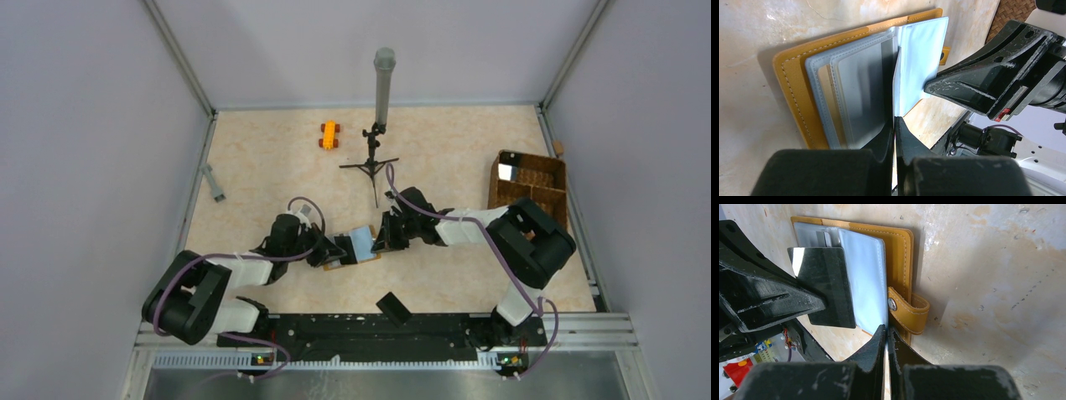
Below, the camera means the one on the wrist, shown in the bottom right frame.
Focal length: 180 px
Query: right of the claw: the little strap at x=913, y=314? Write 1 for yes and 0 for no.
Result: 1
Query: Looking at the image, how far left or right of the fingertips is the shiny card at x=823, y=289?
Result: Maybe 63mm to the left.
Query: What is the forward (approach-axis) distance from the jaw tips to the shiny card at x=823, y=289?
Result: Close to 41mm.
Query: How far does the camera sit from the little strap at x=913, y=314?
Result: I'd estimate 108mm.
